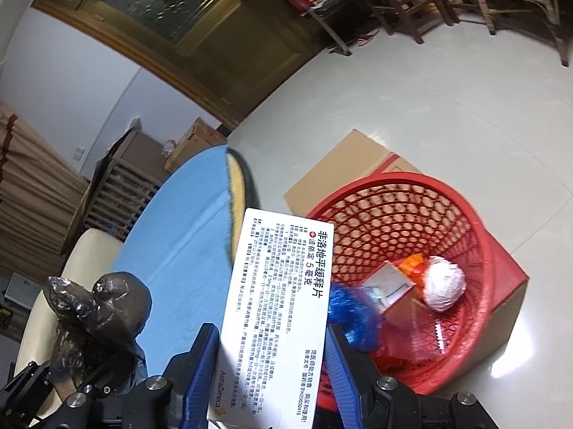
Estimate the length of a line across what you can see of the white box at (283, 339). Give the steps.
Real span ≈ 4.2 cm
Edges: (221, 330), (322, 346)
Span in the image = sqrt((322 - 221)^2 + (346 - 330)^2) = 102 px
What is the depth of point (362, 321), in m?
0.241
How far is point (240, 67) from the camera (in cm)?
211.9
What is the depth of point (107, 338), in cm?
18.6
